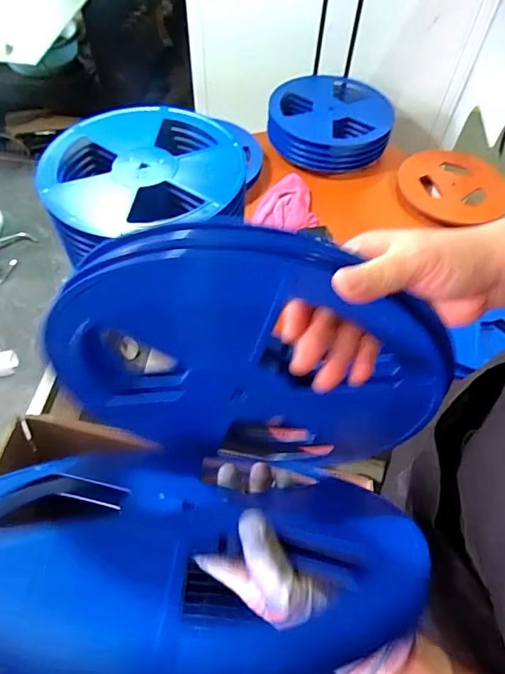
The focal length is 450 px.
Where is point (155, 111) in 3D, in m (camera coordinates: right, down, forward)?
(-0.170, -0.396, 0.788)

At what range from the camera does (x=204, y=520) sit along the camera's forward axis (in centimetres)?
31.2

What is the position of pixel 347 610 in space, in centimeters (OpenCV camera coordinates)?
(4.8, 13.8, 22.6)

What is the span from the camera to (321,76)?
120.5cm

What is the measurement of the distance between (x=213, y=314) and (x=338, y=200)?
0.920 meters

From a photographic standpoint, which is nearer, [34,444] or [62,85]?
[34,444]

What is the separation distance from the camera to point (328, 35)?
1148 millimetres

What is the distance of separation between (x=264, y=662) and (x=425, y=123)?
4.619 feet

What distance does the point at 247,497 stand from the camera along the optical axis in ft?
1.183

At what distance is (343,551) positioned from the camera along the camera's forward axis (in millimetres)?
282

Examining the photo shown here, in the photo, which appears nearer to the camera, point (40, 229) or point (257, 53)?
point (40, 229)

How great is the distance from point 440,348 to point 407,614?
0.164m

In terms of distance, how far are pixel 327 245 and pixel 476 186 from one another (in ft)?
3.291

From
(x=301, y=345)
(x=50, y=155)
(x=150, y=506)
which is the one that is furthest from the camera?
(x=50, y=155)

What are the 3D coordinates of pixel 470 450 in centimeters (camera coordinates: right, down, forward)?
(14.6, 7.6, 30.1)

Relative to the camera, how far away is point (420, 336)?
0.994ft

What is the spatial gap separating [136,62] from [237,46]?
66.3 cm

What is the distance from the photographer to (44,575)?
0.242 m

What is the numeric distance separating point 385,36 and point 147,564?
52.74 inches

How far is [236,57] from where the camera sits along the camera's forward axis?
1349 mm

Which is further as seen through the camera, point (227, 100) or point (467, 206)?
point (227, 100)

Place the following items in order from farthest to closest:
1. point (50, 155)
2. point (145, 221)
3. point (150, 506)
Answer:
1. point (50, 155)
2. point (145, 221)
3. point (150, 506)

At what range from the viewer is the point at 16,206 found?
112.0cm
